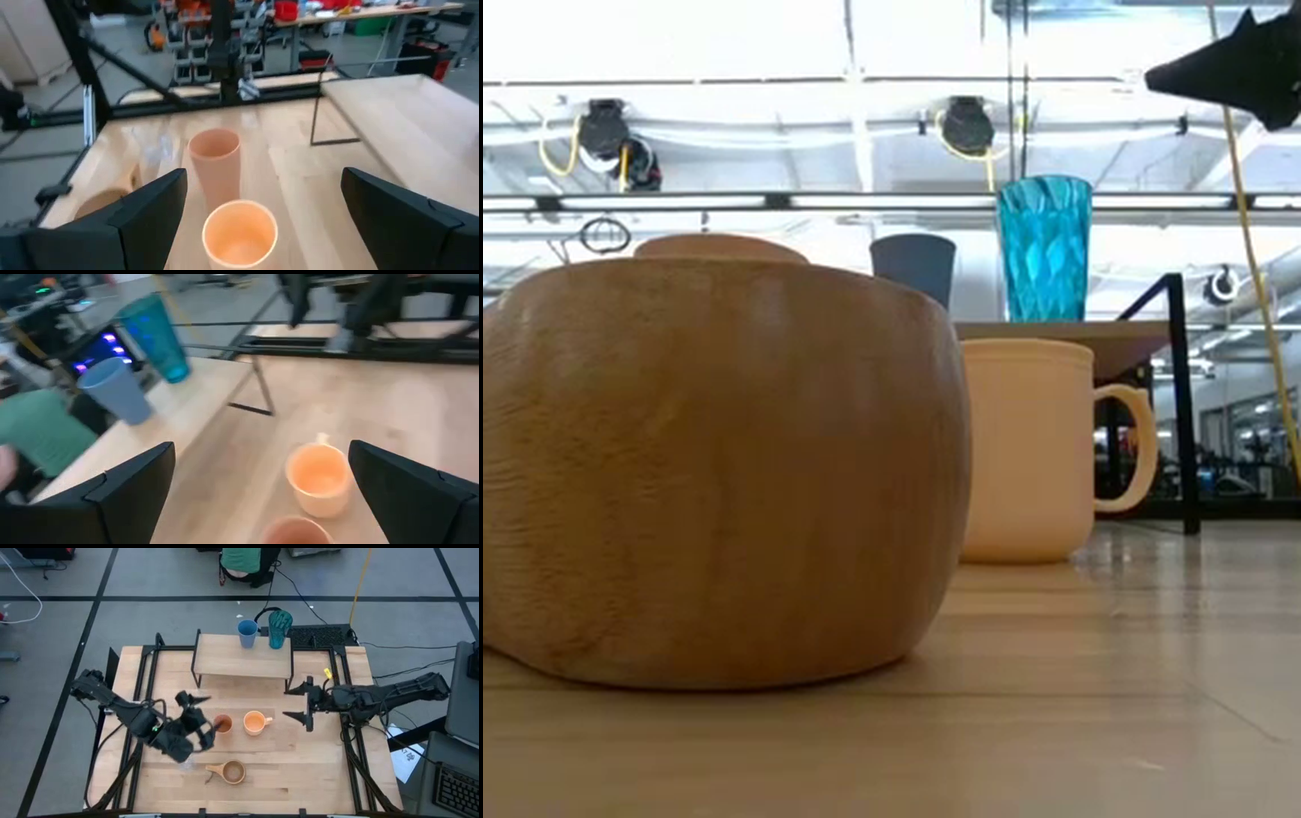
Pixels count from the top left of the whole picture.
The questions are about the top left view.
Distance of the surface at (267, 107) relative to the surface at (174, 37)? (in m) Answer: Best guess: 1.82 m.
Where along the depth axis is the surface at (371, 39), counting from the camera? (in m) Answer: Depth: 3.69 m.
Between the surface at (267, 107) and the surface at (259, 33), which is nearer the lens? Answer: The surface at (267, 107) is in front.
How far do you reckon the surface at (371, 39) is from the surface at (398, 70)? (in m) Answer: Roughly 1.11 m in a straight line.
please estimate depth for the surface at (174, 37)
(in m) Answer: 2.18 m or so.
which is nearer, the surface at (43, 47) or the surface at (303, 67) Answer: The surface at (303, 67), I think.
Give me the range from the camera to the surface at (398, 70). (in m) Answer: It's 2.84 m away.
